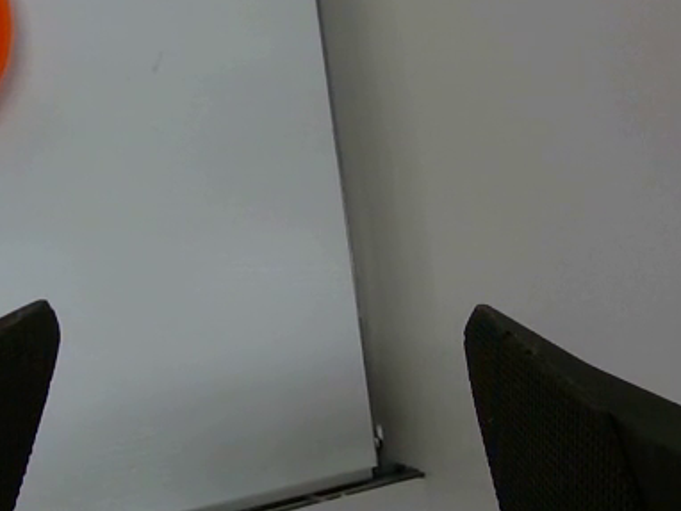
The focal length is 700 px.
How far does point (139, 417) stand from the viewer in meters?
0.383

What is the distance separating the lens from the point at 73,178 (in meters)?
0.378

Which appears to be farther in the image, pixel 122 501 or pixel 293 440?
pixel 293 440

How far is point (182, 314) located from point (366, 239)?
5.32 inches

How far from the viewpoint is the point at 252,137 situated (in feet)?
1.430

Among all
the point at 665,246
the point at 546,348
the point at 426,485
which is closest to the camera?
the point at 546,348

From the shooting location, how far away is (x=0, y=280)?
35.4 cm

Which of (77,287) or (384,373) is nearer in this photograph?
(77,287)

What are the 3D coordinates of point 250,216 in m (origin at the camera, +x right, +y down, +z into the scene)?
(-0.056, -0.024, 0.429)

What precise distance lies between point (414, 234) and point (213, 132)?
0.141m

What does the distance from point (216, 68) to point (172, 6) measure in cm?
4.7

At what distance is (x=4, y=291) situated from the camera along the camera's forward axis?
354mm

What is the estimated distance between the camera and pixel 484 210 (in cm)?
39.4

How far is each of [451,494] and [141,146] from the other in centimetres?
28.2

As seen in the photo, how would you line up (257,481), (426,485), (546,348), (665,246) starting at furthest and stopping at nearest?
(426,485), (257,481), (665,246), (546,348)

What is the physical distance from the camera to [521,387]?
0.115 m

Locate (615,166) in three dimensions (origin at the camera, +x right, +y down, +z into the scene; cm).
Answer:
(12.2, -4.0, 32.0)

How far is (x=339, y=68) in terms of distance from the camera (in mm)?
476

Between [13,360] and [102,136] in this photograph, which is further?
[102,136]

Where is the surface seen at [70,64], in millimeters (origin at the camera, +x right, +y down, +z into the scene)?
(-154, -109, 384)

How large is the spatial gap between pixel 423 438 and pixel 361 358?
6.5 centimetres

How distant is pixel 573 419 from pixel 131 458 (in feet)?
1.087

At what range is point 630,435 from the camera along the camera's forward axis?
0.270 feet
